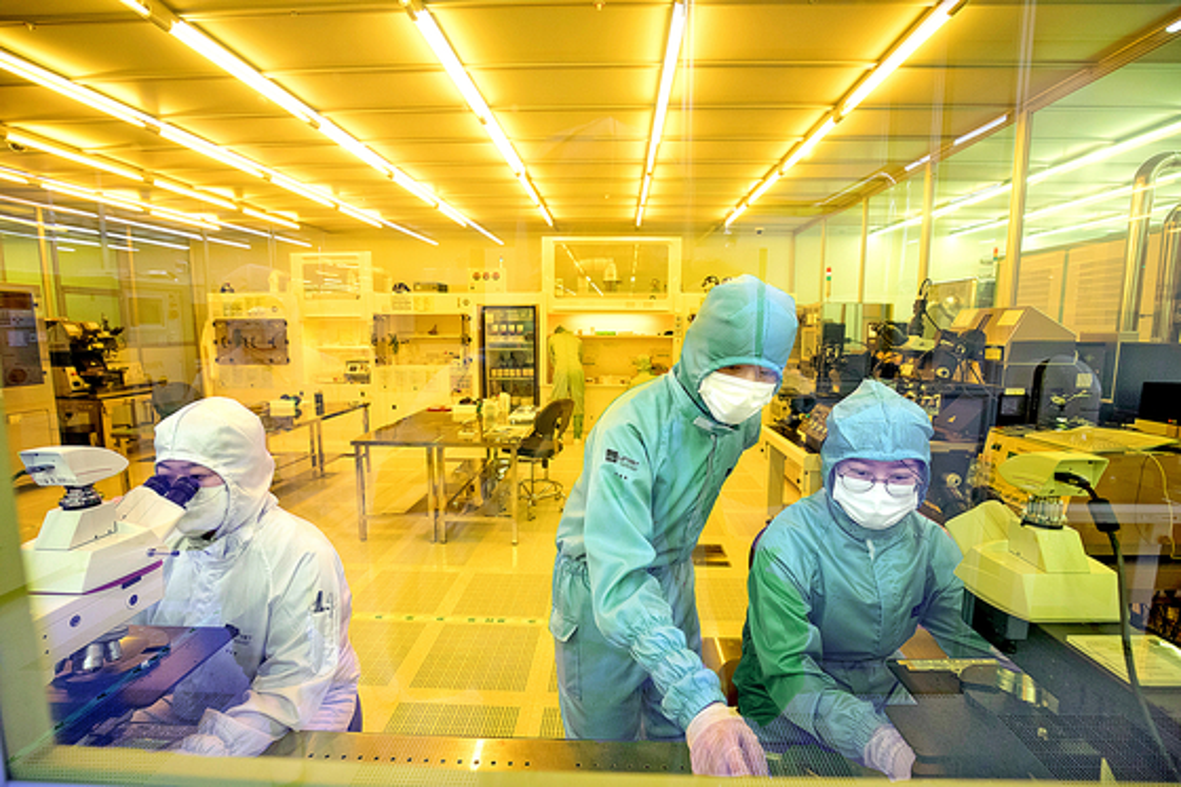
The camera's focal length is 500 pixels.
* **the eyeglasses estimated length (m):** 0.141
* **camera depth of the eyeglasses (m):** 0.908
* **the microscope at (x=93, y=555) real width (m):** 0.224
